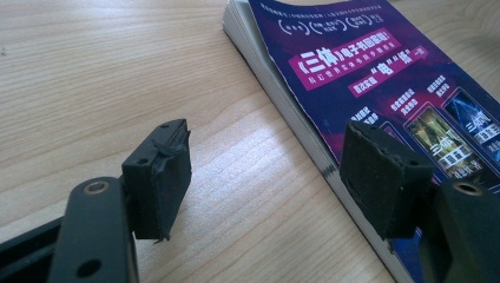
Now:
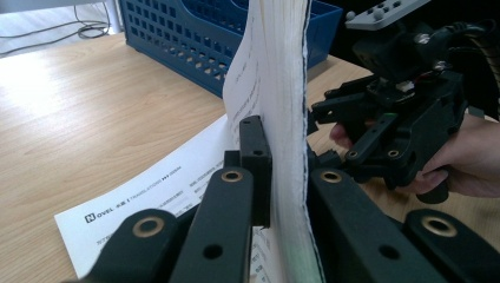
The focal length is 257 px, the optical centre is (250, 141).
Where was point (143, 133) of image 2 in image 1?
out of view
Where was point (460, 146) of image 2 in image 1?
out of view
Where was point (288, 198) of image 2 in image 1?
moved
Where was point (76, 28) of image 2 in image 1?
out of view
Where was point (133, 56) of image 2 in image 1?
out of view
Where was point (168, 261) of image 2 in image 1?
on the gripper
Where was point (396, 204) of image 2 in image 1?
out of view
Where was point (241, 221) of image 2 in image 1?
on the gripper
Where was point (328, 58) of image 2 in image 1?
out of view
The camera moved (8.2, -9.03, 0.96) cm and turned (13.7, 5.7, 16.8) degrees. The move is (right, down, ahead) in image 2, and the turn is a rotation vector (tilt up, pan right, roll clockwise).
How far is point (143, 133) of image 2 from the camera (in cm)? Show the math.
Same point in image 1: out of view, so can't triangulate
Depth by eye ~ 27.3 cm
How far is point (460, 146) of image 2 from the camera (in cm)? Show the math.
Same point in image 1: out of view, so can't triangulate
Depth by eye ~ 18.7 cm
